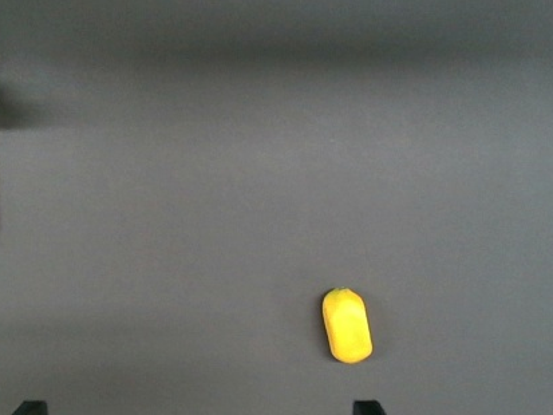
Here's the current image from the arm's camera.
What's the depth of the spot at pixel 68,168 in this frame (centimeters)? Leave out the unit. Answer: 56.0
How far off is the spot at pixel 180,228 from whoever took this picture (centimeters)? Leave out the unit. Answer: 57.3
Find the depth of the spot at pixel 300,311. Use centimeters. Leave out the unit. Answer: 59.0
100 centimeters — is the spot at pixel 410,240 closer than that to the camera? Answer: Yes
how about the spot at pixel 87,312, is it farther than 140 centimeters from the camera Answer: No
